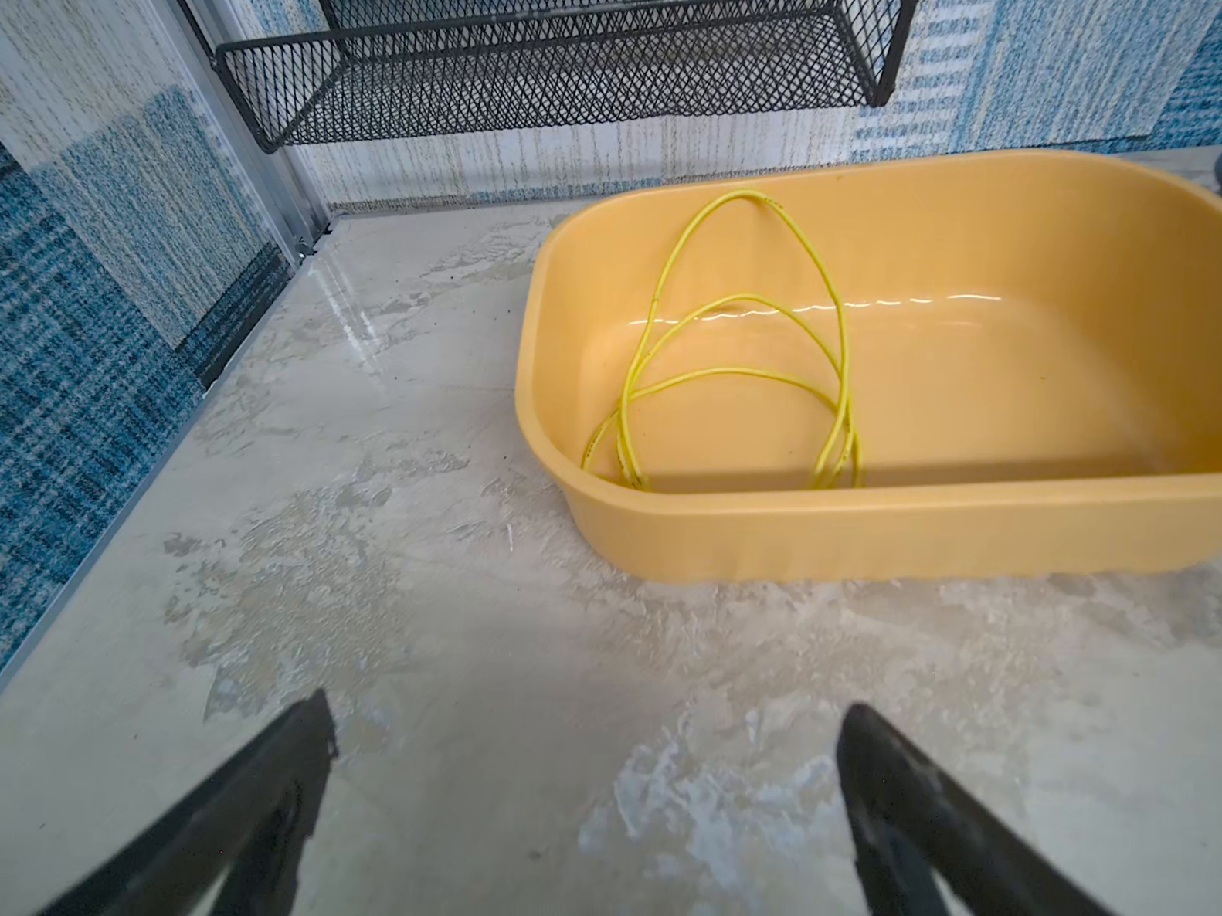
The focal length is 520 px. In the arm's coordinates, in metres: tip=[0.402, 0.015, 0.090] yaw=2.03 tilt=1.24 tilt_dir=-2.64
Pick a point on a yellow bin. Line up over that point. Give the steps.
Yellow bin: at (1104, 347)
Where the gripper would land: (609, 822)
Error right in the image ≈ 0.215 m
Error up in the image ≈ 0.144 m
Image right, in the arm's axes = (cos(yaw), sin(yaw)) = (cos(2.03), sin(2.03)) = (-0.443, 0.896)
Image up, in the arm's axes = (-sin(yaw), cos(yaw)) = (-0.896, -0.443)
Move = error right × image right + error up × image up = 0.215 × (-0.443, 0.896) + 0.144 × (-0.896, -0.443) = (-0.224, 0.129) m
Target = tip + move = (0.402, 0.015) + (-0.224, 0.129) = (0.178, 0.144) m
Length of the move = √((-0.224)² + 0.129²) = 0.258 m
Already lined up (within 0.02 m)? 0.258 ≥ 0.02, so no
